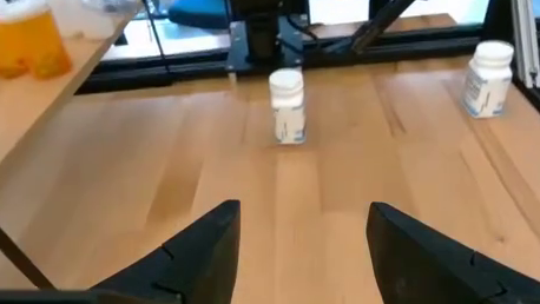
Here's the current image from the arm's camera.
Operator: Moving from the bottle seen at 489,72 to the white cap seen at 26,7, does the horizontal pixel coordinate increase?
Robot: No
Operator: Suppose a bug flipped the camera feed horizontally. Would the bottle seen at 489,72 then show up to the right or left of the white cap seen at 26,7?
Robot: Left
